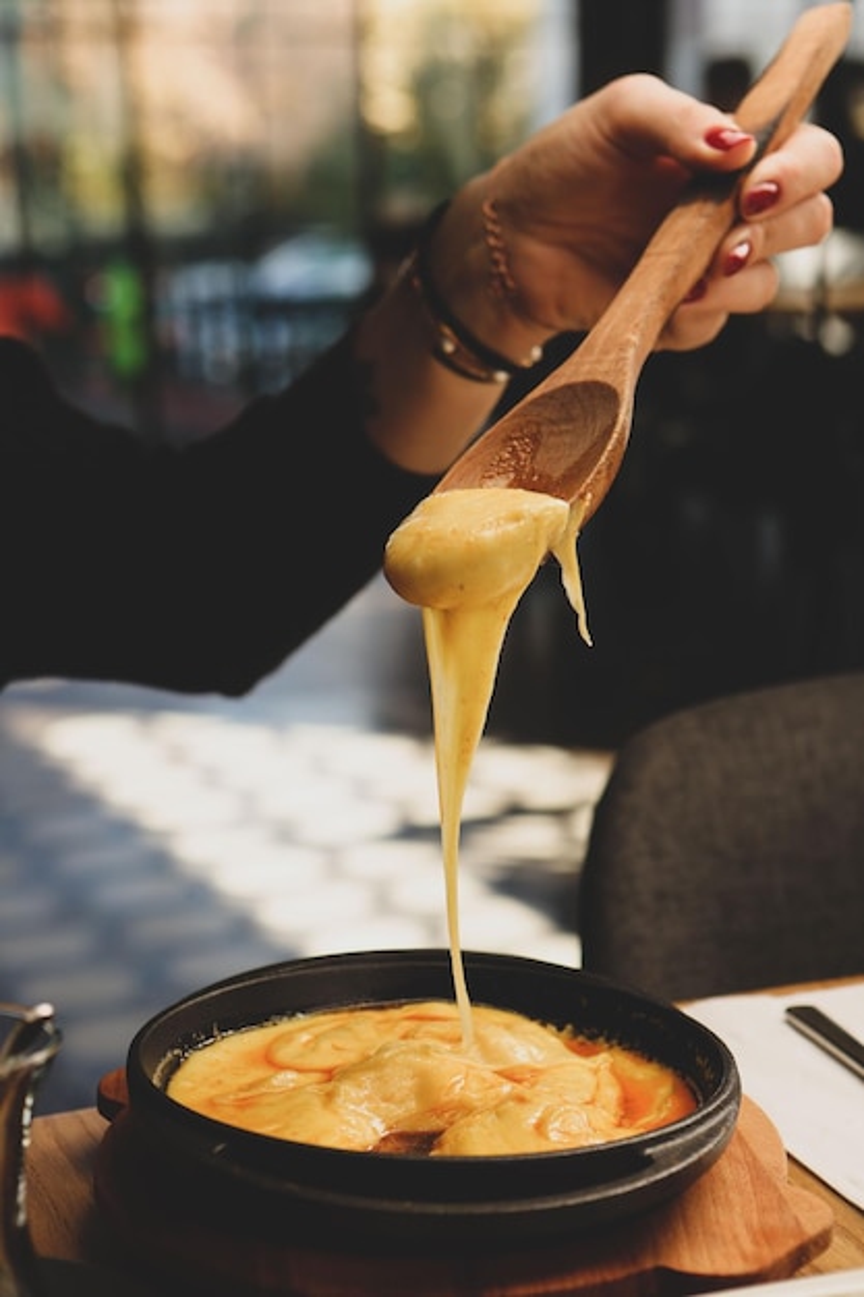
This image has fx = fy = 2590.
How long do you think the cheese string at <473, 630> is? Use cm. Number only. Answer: 19.3
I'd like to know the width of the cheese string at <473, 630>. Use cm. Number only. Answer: 5.8
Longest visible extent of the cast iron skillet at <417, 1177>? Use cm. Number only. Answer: 18.1
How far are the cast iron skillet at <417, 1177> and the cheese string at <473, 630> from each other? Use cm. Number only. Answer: 21.7
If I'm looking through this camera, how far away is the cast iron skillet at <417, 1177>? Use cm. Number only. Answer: 76.0
